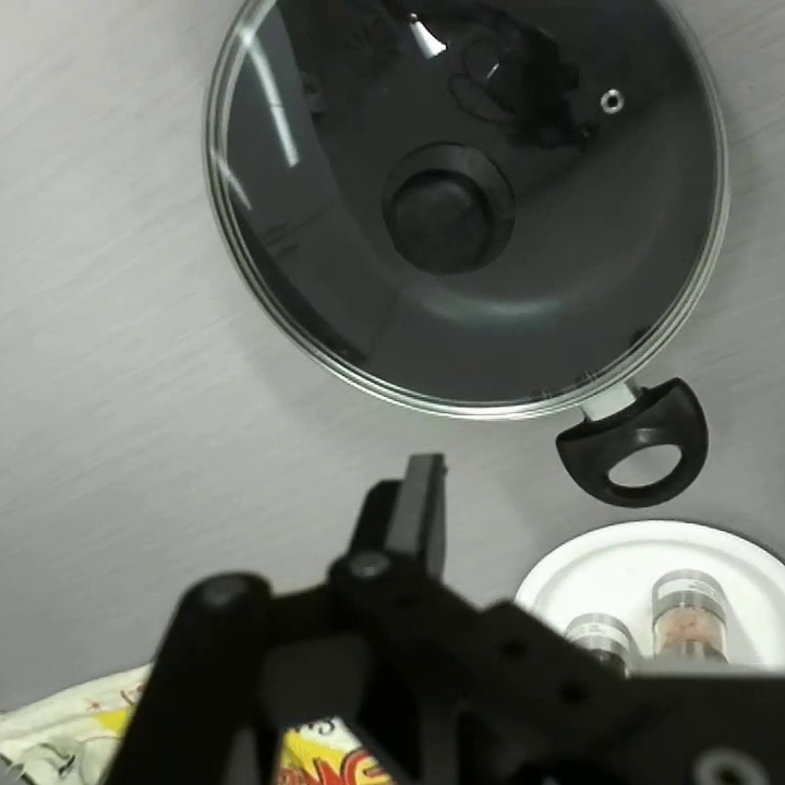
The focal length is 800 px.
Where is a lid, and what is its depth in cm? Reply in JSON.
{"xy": [468, 154], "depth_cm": 33.9}
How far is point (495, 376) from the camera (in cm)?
46.7
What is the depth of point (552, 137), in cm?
37.4
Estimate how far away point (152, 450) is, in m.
0.616
